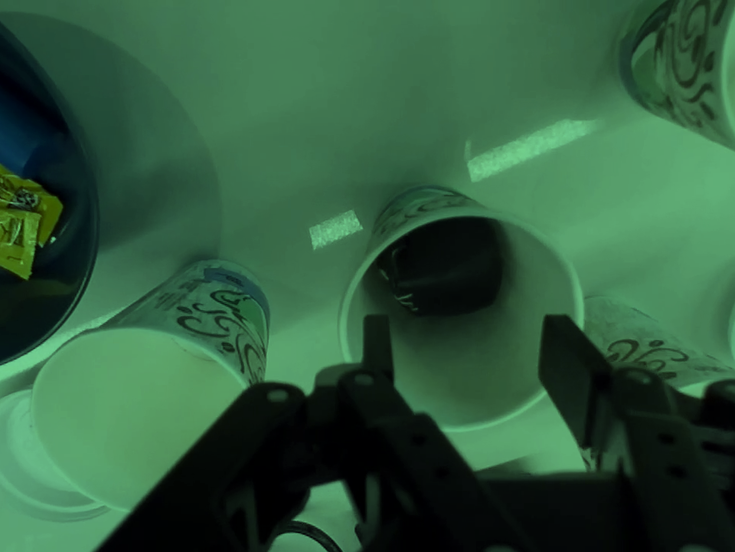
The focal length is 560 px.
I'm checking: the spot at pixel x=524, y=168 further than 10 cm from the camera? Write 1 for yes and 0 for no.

1

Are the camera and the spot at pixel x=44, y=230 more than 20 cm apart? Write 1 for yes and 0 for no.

1

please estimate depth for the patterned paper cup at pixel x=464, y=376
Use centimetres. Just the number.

23.7

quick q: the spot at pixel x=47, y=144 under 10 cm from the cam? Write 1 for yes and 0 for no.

0

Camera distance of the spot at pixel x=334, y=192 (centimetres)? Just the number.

29.7

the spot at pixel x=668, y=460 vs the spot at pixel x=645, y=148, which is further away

spot at pixel x=645, y=148

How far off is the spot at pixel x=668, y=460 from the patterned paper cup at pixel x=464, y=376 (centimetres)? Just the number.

14.7

